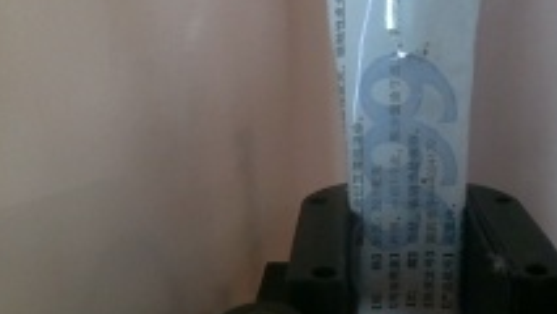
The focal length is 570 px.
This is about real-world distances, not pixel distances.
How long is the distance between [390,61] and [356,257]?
0.105ft

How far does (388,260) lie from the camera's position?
91 millimetres

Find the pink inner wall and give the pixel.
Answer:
[64,82]

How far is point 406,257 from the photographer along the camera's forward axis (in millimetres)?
91

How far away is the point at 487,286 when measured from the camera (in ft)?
0.26

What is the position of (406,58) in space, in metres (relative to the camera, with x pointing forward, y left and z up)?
(0.085, -0.019, 0.015)

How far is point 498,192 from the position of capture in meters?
0.10

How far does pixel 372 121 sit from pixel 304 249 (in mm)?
22

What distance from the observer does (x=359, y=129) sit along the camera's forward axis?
0.292ft

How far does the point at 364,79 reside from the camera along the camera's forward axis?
87 mm

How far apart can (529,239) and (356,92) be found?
3.4 cm

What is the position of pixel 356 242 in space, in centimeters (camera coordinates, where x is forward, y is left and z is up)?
(9.2, -1.3, -1.4)

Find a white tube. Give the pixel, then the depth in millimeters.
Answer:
(409,82), 85 millimeters

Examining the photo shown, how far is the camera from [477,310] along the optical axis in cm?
8.4

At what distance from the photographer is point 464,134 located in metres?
0.09
